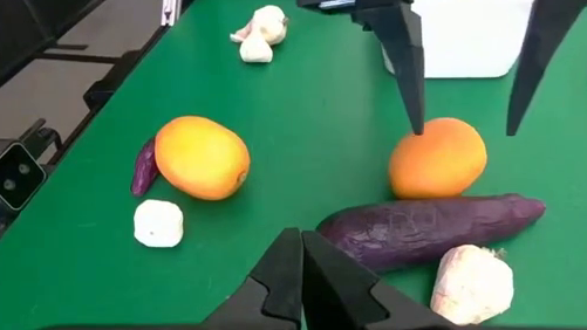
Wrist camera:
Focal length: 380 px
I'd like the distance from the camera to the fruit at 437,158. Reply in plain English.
Depth: 25.9 centimetres.
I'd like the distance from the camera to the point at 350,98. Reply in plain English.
Depth: 38.1 centimetres.
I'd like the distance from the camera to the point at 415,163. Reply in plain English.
Depth: 26.1 centimetres.
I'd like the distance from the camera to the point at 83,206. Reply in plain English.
Depth: 29.0 centimetres.
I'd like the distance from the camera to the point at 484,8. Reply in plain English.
Depth: 34.4 centimetres.
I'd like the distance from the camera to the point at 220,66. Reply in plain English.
Depth: 43.0 centimetres.
